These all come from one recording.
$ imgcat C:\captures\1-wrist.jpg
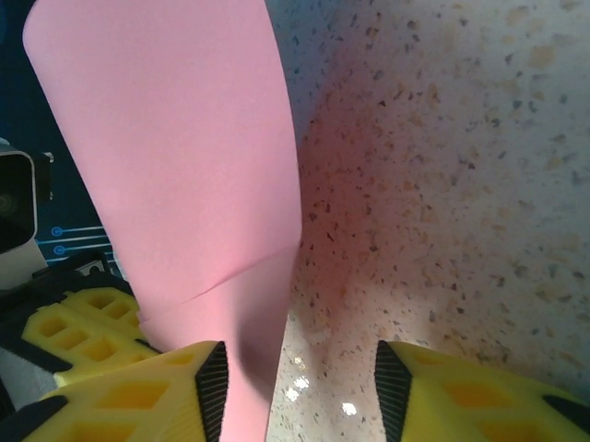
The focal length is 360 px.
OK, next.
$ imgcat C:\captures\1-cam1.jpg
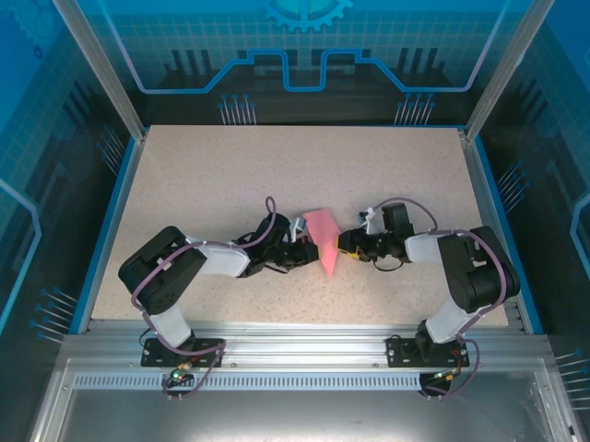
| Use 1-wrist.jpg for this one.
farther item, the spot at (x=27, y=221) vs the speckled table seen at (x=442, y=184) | spot at (x=27, y=221) |
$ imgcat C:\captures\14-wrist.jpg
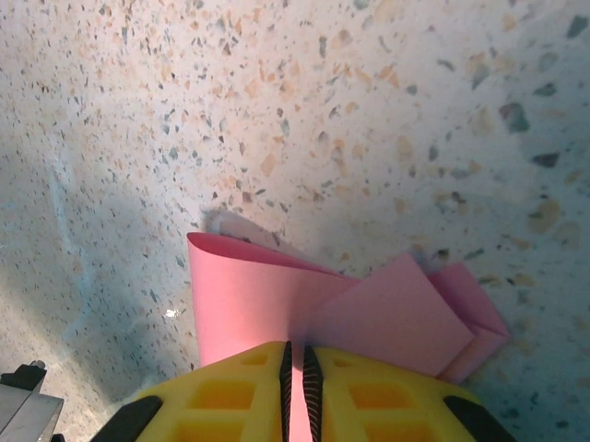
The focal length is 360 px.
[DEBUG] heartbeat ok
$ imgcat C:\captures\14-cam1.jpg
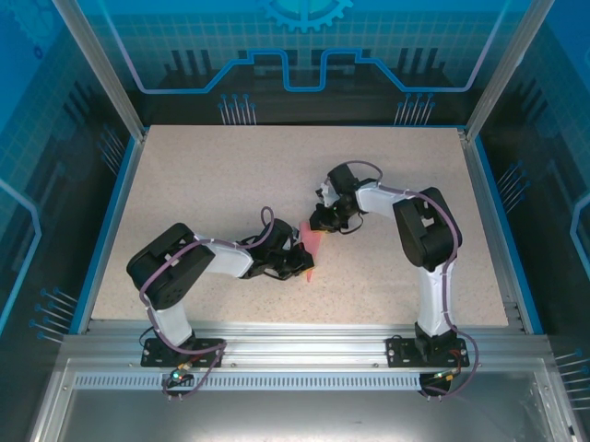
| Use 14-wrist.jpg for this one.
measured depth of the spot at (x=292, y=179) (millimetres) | 81 |
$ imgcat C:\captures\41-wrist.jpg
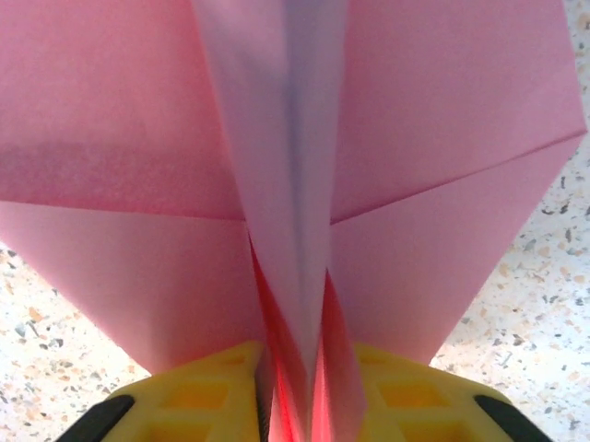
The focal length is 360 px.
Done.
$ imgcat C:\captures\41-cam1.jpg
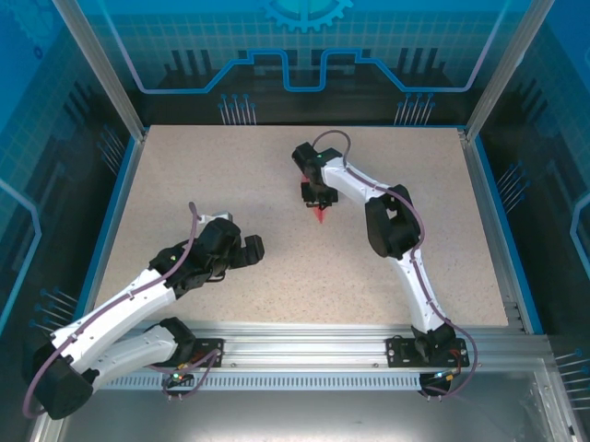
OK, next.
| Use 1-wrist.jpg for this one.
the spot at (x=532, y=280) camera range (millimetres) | 74 |
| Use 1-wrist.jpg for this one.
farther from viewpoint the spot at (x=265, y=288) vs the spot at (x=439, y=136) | spot at (x=265, y=288) |
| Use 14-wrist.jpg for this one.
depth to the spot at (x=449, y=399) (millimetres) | 61 |
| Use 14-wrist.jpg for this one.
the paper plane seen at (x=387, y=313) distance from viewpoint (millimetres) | 75 |
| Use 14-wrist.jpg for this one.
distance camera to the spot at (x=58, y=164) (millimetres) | 150 |
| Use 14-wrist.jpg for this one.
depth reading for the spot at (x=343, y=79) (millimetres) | 67 |
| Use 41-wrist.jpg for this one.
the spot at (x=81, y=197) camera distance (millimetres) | 83 |
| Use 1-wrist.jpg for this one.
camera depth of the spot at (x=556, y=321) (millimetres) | 71 |
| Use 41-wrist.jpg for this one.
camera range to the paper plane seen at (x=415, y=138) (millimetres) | 82 |
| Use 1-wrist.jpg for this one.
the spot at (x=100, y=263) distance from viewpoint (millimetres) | 199 |
